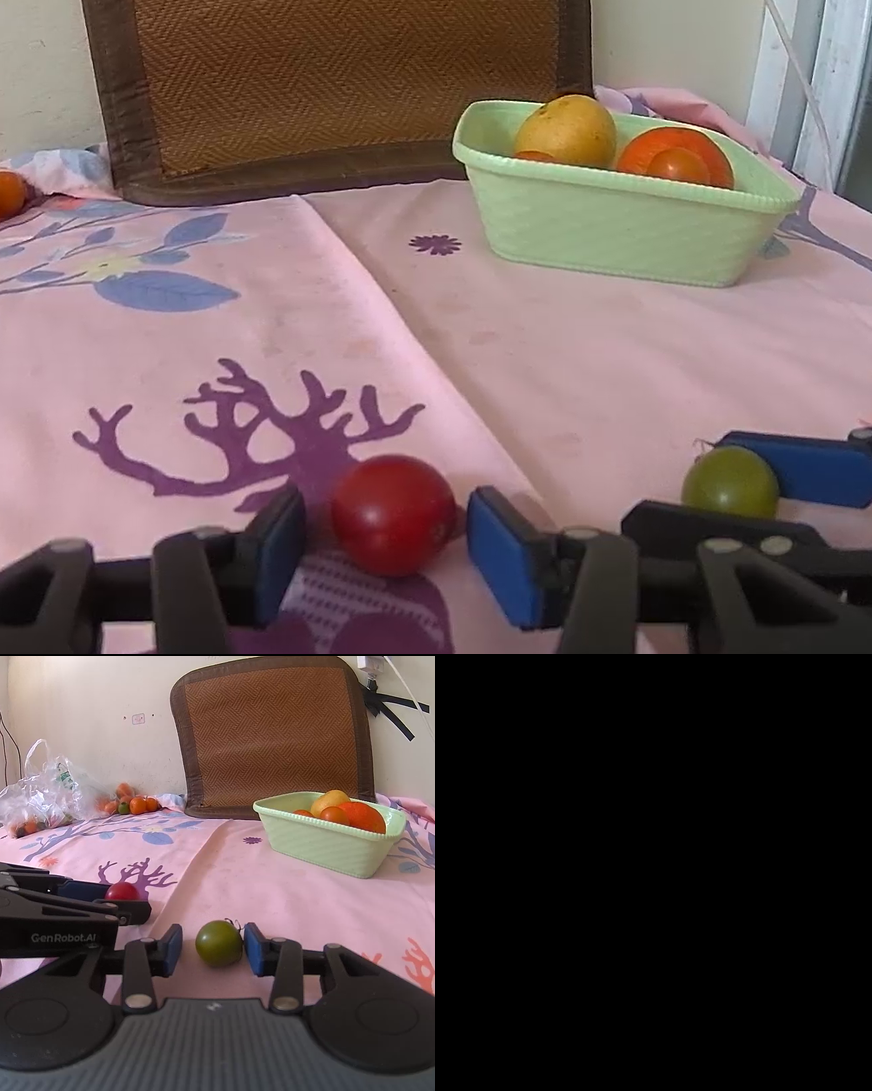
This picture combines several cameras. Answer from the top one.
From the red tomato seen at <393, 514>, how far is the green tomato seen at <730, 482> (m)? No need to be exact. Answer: 0.09 m
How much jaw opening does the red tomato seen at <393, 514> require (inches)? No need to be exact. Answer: 1 in
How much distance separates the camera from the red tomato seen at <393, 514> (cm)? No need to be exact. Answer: 14 cm
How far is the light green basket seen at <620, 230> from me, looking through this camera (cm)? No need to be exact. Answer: 28 cm
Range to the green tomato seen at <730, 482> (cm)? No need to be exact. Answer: 15 cm
